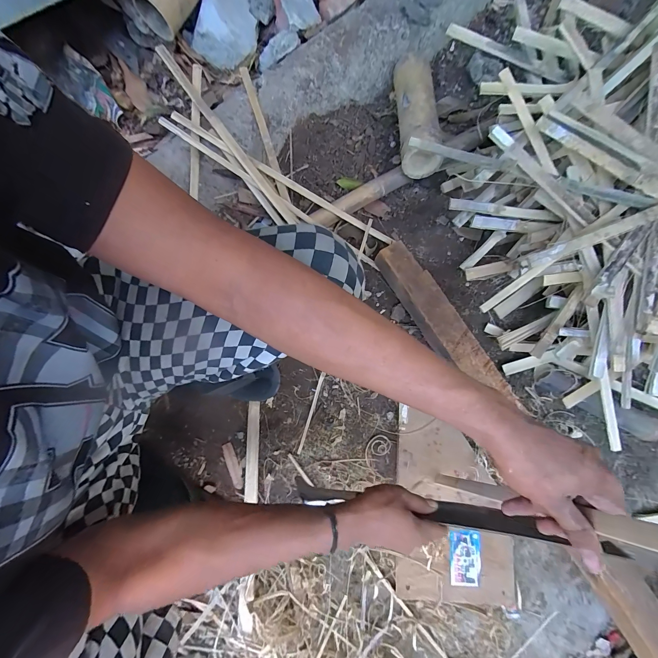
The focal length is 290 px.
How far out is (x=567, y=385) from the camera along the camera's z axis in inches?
22.40

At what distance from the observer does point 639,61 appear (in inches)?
20.68

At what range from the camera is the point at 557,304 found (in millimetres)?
566

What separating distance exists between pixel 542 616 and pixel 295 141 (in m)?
1.053

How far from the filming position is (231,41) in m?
0.653

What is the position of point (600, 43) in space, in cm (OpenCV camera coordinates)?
(56.7, -59.7, 61.3)

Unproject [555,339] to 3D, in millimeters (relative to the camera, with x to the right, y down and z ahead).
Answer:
(426, 20, 552)

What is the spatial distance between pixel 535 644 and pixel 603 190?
2.611ft

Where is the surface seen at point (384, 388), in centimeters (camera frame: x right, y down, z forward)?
(4.8, 5.2, 25.7)

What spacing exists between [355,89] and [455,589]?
1.033 m

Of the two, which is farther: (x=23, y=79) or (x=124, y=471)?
(x=124, y=471)

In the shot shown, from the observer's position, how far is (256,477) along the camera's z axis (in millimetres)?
577

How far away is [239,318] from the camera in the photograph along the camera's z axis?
0.819 ft

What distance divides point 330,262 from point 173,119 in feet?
1.694

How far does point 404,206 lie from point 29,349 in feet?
2.249

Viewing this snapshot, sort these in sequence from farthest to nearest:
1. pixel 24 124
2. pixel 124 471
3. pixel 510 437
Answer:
pixel 124 471 → pixel 510 437 → pixel 24 124

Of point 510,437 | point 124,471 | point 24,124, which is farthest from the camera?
point 124,471

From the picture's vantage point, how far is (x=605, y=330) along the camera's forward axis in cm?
49.1

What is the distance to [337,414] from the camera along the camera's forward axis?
60.3cm

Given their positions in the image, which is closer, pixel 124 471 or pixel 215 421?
pixel 124 471

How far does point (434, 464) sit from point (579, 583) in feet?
1.126

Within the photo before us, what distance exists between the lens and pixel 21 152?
15.5cm
